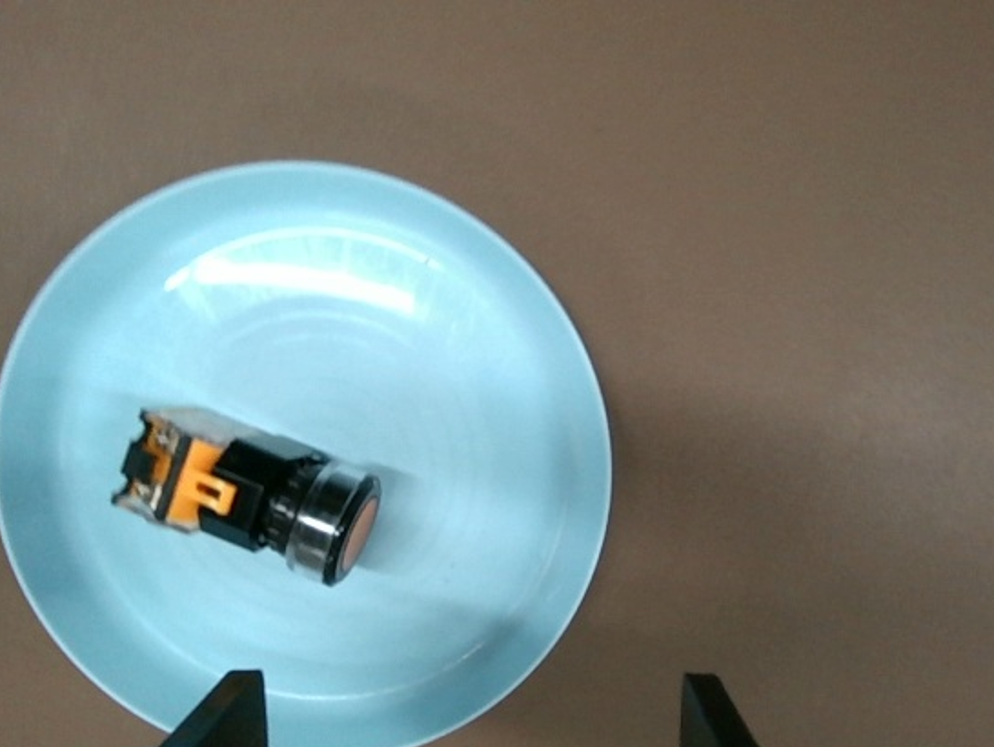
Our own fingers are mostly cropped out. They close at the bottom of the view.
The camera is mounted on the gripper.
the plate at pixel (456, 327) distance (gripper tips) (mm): 117
